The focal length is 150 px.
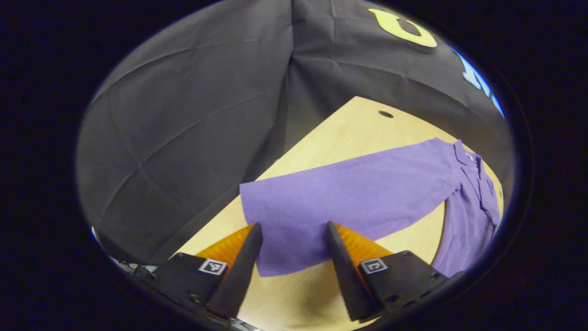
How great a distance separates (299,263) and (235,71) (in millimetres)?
816

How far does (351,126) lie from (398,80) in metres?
0.517

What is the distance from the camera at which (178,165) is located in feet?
1.658

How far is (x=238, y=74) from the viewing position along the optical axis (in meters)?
0.549

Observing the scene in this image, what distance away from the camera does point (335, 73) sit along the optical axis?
0.663 metres

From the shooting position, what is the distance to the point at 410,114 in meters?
0.513

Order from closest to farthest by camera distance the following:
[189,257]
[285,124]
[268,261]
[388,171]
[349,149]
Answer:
[189,257], [268,261], [388,171], [349,149], [285,124]

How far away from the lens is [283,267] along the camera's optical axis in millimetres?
121

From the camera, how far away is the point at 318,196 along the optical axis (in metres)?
0.189

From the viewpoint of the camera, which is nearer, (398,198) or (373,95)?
(398,198)

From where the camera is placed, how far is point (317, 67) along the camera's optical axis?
70.0 cm

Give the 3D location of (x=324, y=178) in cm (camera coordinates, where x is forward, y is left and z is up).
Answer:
(21.1, -4.4, -1.7)

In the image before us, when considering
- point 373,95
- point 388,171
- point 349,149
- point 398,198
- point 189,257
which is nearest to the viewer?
point 189,257

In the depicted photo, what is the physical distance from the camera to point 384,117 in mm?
422

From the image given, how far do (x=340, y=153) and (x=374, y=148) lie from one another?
3.29 inches

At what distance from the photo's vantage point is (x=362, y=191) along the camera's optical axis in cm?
19.2

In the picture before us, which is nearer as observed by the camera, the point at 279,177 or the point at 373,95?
the point at 279,177

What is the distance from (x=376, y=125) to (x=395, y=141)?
0.318ft

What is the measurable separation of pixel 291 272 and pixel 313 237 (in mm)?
52

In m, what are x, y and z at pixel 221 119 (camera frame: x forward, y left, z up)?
(0.610, 0.349, 0.267)

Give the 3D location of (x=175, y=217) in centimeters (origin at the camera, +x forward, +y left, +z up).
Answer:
(54.6, 62.1, -29.2)

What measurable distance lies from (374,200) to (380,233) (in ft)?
0.183
